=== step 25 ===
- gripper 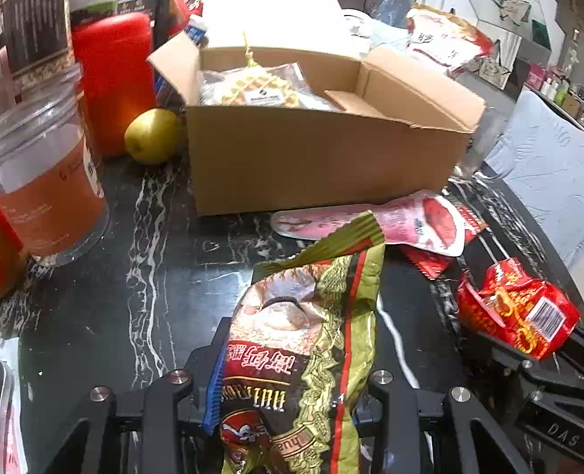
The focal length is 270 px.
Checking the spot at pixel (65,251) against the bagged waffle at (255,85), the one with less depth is the spot at pixel (65,251).
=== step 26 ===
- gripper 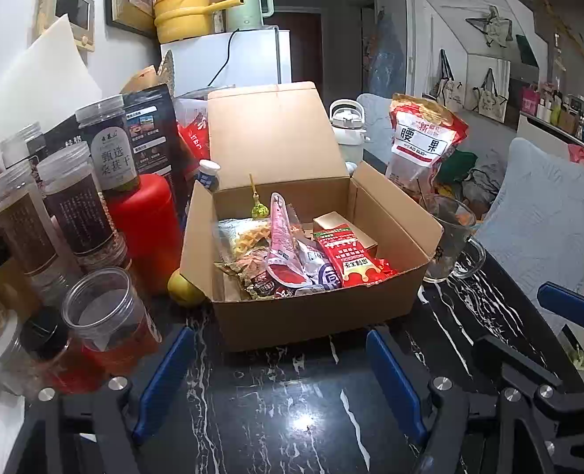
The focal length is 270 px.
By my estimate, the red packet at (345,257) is 34 cm from the camera.
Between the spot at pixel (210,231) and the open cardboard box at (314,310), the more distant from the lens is the spot at pixel (210,231).
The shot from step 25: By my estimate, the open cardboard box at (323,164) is 18 cm from the camera.
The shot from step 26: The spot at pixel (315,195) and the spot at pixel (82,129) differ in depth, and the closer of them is the spot at pixel (82,129).
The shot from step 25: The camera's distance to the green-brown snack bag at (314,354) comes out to 8 cm.
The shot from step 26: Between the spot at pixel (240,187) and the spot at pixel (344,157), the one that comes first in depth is the spot at pixel (240,187).
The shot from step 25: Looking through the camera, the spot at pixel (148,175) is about 22 cm away.
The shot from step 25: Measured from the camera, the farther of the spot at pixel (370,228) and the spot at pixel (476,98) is the spot at pixel (476,98).
